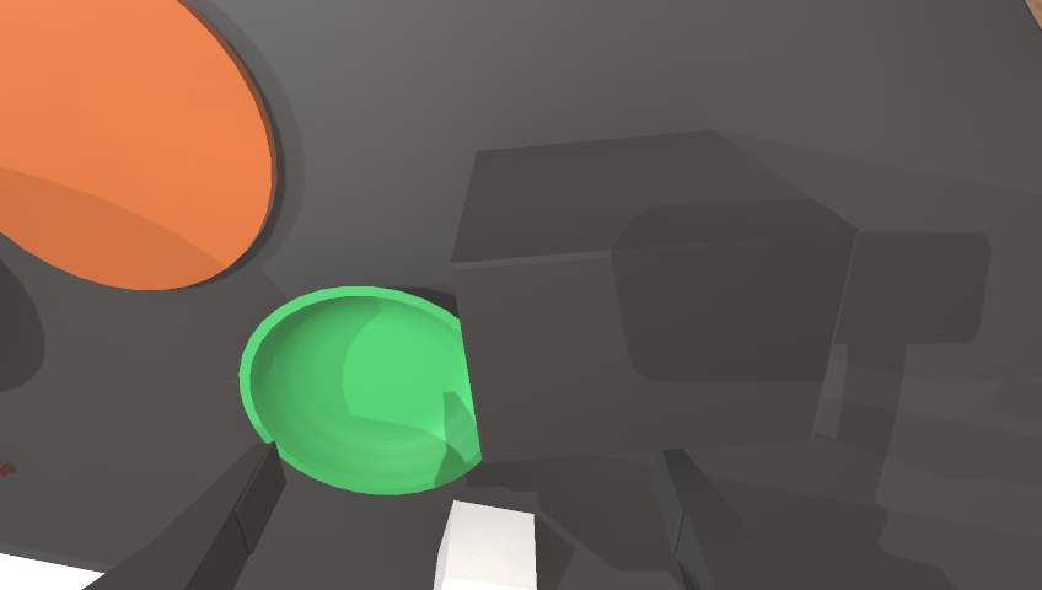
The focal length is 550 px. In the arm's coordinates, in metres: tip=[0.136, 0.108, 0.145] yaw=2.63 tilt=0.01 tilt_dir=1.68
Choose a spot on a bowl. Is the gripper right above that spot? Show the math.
Bowl: at (363, 390)
Spot straight below the gripper: (480, 344)
Error right in the picture ~ -0.040 m
Error up in the picture ~ -0.026 m
Picture right, in the arm's axes = (cos(yaw), sin(yaw)) = (cos(2.63), sin(2.63)) = (-0.872, 0.490)
Picture up, in the arm's axes = (-sin(yaw), cos(yaw)) = (-0.490, -0.872)
Move = error right * picture right + error up * picture up = -0.040 * (-0.872, 0.490) + (-0.026) * (-0.490, -0.872) = (0.048, 0.003) m
Goal = tip + move = (0.136, 0.108) + (0.048, 0.003) = (0.184, 0.111) m
Distance to move = sqrt(0.048**2 + 0.003**2) = 0.048 m
Lined up (within 0.02 m)? 0.048 >= 0.02, so no
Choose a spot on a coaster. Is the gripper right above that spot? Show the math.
Coaster: at (129, 141)
Spot straight below the gripper: (480, 344)
Error right in the picture ~ -0.089 m
Error up in the picture ~ 0.054 m
Picture right, in the arm's axes = (cos(yaw), sin(yaw)) = (cos(2.63), sin(2.63)) = (-0.872, 0.490)
Picture up, in the arm's axes = (-sin(yaw), cos(yaw)) = (-0.490, -0.872)
Move = error right * picture right + error up * picture up = -0.089 * (-0.872, 0.490) + 0.054 * (-0.490, -0.872) = (0.051, -0.091) m
Goal = tip + move = (0.136, 0.108) + (0.051, -0.091) = (0.187, 0.017) m
Distance to move = sqrt(0.051**2 + (-0.091)**2) = 0.104 m
Lined up (within 0.02 m)? 0.104 >= 0.02, so no
